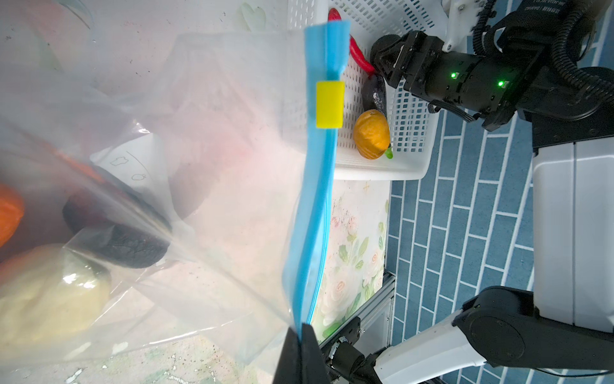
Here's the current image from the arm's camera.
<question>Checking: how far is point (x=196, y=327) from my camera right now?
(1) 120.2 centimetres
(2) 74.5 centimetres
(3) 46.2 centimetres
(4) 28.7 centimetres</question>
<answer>4</answer>
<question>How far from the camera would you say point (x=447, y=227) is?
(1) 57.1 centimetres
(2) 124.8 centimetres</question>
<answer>1</answer>
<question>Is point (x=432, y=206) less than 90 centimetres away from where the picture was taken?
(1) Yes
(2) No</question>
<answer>1</answer>
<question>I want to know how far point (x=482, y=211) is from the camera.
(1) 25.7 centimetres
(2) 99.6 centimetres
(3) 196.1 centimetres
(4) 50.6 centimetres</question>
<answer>4</answer>
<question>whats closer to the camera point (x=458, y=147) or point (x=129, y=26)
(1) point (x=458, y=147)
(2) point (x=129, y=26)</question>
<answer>2</answer>
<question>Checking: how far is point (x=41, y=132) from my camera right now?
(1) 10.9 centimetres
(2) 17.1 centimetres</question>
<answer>2</answer>
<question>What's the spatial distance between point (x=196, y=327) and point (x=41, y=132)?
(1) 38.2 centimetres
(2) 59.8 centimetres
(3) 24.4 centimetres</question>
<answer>3</answer>
